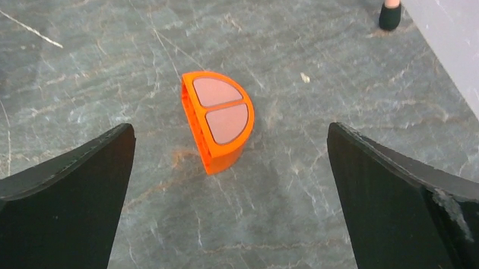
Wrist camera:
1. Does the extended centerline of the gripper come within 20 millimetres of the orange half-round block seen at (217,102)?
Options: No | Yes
No
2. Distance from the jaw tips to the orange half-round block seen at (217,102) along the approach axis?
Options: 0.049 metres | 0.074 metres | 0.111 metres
0.049 metres
